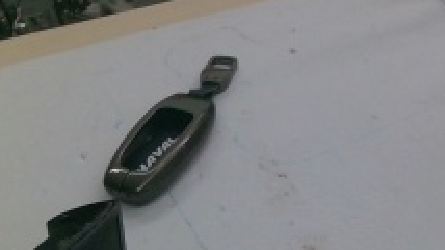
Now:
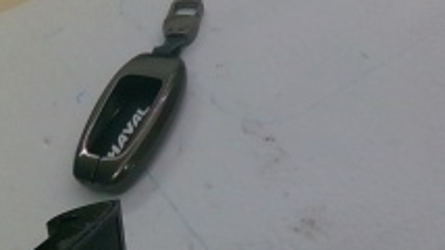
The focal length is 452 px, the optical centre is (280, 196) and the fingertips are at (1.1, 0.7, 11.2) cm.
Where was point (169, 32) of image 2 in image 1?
[205, 79]
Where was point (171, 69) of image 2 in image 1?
[202, 108]
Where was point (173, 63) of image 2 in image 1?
[205, 104]
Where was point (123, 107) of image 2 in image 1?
[155, 134]
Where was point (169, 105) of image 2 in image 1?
[196, 138]
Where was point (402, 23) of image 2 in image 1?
[411, 94]
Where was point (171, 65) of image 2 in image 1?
[202, 105]
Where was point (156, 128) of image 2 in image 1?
[182, 154]
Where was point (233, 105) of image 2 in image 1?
[253, 144]
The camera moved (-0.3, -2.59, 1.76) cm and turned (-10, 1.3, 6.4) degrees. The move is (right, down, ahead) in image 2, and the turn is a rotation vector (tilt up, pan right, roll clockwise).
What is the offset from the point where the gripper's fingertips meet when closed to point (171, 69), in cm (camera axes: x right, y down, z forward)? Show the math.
In image 1: (202, 108)
Lens distortion: small
Corrected for the turn = (202, 108) rotated by (10, -1.3, -6.4) degrees = (173, 32)
Parallax in y = 32 - 69 = -37 px
Pixels from centre = 32 - 196 = -164 px
Depth = (focal length · move down - pixels from centre · move ahead) / parallax = (452 · (-2.59) - (-164) · 1.76) / (-37) = (-1170.68 - (-288.64)) / (-37) = -882.04 / (-37) = 23.8 cm
Right of the camera = (x - centre x) · depth / focal length = (171 - 280) · 23.8 / 452 = -5.7 cm
Down from the camera = (y - centre y) · depth / focal length = (69 - 196) · 23.8 / 452 = -6.7 cm
Offset = (right, down, depth) - fingertips = (-5.7, -6.7, 23.8) - (1.1, 0.7, 11.2) = (-6.8, -7.4, 12.6) cm
Between the fingers? no
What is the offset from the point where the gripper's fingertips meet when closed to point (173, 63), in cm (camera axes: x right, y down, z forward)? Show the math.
In image 1: (205, 104)
Lens distortion: small
Corrected for the turn = (205, 104) rotated by (10, -1.3, -6.4) degrees = (175, 28)
Parallax in y = 28 - 63 = -35 px
Pixels from centre = 28 - 196 = -168 px
Depth = (focal length · move down - pixels from centre · move ahead) / parallax = (452 · (-2.59) - (-168) · 1.76) / (-35) = (-1170.68 - (-295.68)) / (-35) = -875 / (-35) = 25.0 cm
Right of the camera = (x - centre x) · depth / focal length = (173 - 280) · 25.0 / 452 = -5.9 cm
Down from the camera = (y - centre y) · depth / focal length = (63 - 196) · 25.0 / 452 = -7.4 cm
Offset = (right, down, depth) - fingertips = (-5.9, -7.4, 25.0) - (1.1, 0.7, 11.2) = (-7.0, -8.1, 13.8) cm
Between the fingers? no
